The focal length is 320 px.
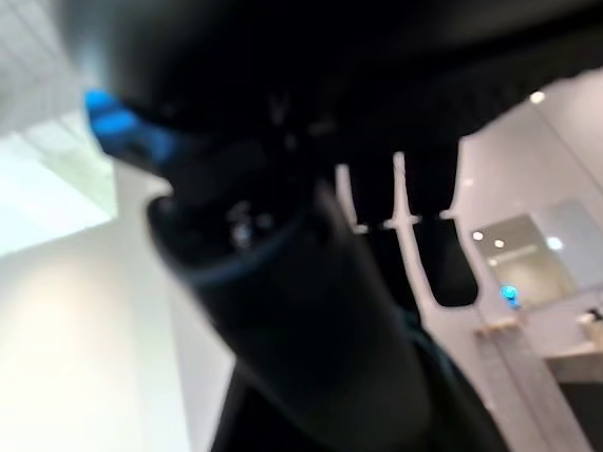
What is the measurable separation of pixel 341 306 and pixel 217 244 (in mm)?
29

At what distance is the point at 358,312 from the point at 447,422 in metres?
0.046

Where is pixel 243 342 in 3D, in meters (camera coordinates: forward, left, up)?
(0.066, 0.012, -0.024)

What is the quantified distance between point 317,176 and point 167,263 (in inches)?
1.34

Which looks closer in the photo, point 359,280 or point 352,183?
point 359,280

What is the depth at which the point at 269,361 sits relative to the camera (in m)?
0.068

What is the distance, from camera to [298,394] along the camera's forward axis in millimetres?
73

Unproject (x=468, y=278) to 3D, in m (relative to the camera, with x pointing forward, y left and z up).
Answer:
(0.123, -0.063, -0.020)

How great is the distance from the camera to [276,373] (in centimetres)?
7.0

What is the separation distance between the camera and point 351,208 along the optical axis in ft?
0.390

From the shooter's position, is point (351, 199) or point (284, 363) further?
point (351, 199)

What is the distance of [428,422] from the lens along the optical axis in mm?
86

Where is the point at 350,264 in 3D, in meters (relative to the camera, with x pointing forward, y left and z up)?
(0.067, -0.010, -0.008)

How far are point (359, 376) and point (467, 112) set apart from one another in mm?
60

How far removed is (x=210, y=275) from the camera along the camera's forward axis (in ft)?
0.193

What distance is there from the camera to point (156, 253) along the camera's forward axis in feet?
0.203

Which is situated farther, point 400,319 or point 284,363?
point 400,319

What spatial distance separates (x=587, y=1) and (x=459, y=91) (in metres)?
0.019

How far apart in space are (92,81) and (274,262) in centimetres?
4.6

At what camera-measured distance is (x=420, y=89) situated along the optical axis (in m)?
0.058

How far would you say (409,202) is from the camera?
12.7cm

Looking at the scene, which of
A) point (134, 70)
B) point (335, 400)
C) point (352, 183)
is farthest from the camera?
point (352, 183)

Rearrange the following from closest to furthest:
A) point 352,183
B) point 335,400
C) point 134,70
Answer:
point 134,70, point 335,400, point 352,183
